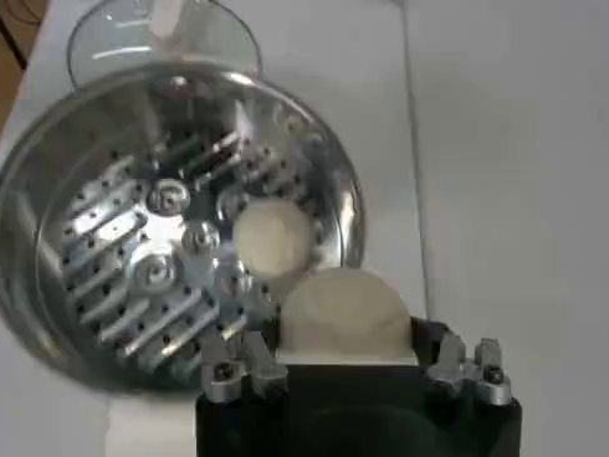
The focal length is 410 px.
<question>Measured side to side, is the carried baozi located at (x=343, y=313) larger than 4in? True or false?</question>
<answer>False.</answer>
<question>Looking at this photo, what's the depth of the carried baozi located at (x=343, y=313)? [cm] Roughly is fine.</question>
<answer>19cm or so.</answer>
